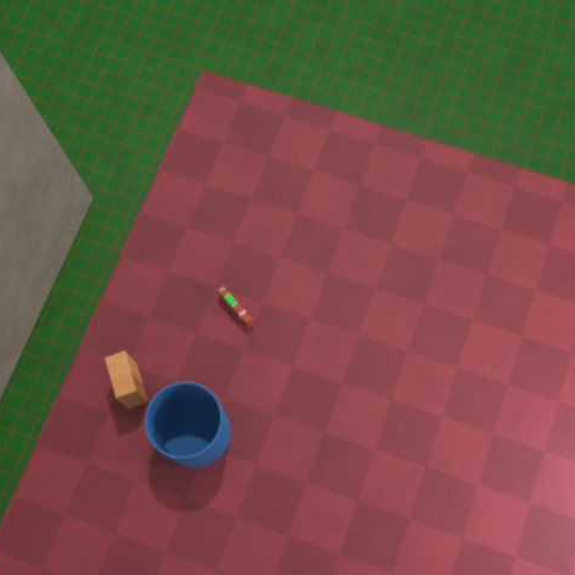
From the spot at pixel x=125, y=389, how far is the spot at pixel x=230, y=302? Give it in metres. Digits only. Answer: 0.158
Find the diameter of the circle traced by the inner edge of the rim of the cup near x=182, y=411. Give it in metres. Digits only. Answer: 0.076
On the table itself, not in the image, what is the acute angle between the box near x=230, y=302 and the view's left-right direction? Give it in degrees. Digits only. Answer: 50
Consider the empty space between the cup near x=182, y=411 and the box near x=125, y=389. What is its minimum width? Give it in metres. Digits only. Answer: 0.026
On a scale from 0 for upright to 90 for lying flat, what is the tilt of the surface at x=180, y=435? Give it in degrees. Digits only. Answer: 90
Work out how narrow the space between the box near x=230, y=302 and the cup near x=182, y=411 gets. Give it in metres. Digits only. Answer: 0.095
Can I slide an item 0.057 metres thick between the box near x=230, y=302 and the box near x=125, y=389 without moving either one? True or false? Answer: true
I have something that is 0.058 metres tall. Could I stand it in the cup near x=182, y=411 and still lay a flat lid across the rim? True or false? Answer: true
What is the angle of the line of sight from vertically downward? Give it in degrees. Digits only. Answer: 18
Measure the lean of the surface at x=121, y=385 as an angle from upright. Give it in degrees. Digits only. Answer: 90
